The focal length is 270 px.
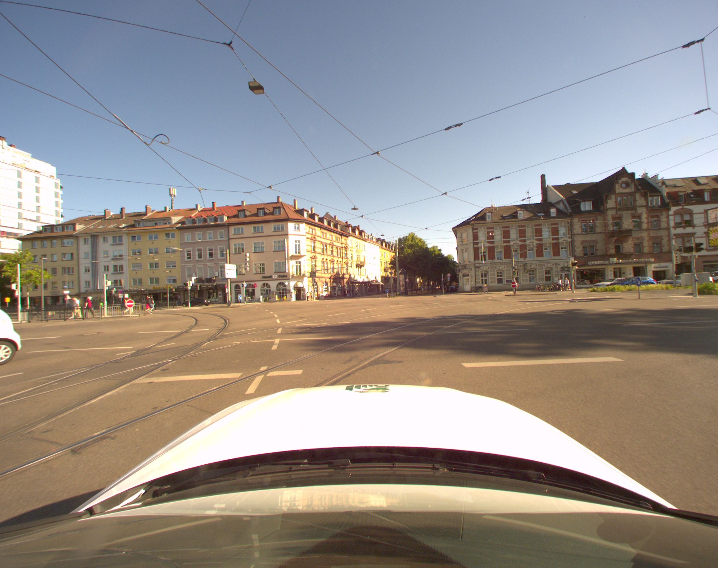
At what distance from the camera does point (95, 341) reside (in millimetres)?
9429

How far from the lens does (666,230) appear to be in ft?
135

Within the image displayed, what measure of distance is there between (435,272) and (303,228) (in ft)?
148

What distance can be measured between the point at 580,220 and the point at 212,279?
6258 centimetres

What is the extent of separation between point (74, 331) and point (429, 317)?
16771 millimetres

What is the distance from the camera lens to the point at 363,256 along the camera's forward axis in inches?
2904

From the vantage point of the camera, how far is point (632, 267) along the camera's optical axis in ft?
135

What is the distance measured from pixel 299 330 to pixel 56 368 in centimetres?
600

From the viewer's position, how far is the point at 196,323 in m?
14.6

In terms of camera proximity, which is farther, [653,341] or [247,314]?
[247,314]

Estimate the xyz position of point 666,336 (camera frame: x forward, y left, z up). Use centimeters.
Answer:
(653, -735, -130)

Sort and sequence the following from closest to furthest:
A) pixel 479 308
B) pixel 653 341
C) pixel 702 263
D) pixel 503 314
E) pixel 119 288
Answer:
pixel 653 341
pixel 503 314
pixel 479 308
pixel 702 263
pixel 119 288

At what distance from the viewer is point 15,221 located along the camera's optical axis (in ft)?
232

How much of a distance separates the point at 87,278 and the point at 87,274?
0.90m

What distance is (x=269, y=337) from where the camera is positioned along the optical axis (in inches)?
341

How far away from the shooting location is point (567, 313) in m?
11.4

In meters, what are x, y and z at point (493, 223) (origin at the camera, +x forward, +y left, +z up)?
(43.50, -21.00, 9.44)

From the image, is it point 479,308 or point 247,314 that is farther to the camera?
point 247,314

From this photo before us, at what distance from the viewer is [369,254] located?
3093 inches

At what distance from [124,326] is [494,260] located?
45.4 metres

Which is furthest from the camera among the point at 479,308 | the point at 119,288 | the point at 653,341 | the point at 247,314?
the point at 119,288

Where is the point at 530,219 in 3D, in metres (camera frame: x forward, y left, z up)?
(42.68, -26.47, 9.88)

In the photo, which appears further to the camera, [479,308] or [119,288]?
[119,288]
